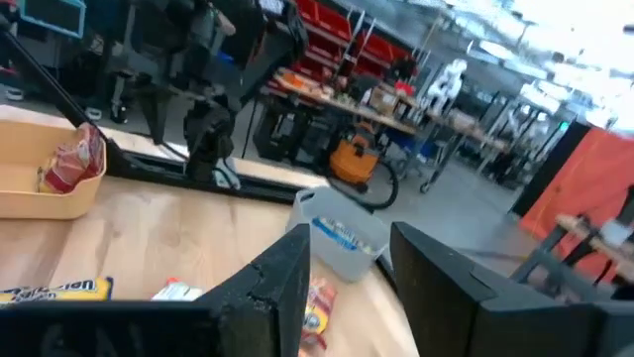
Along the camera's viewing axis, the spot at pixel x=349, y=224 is 0.701 meters out.
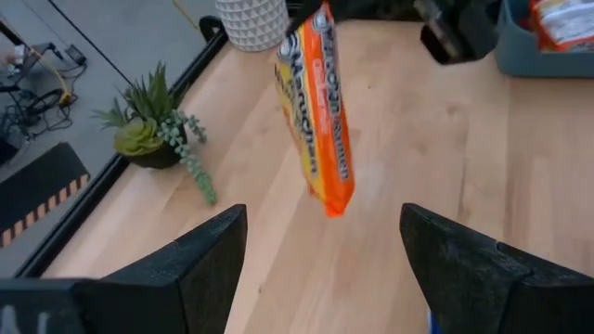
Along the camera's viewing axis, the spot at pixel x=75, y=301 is 0.035 meters out.
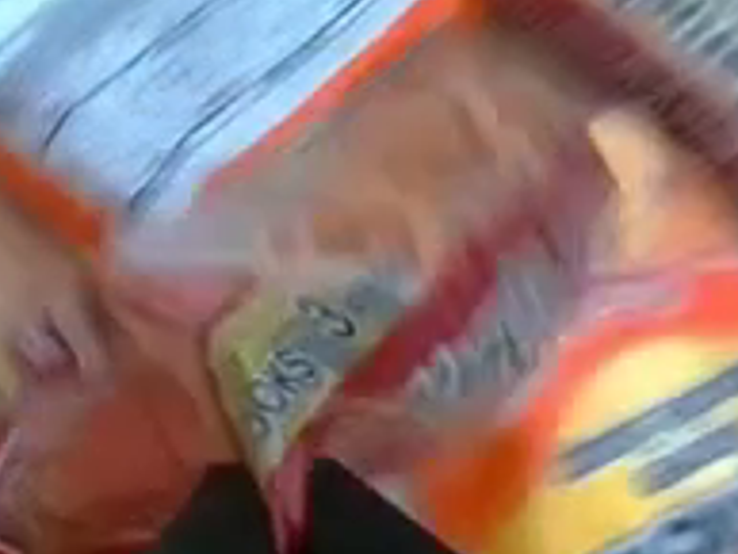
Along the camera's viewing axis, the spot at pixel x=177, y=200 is 0.241 meters out.
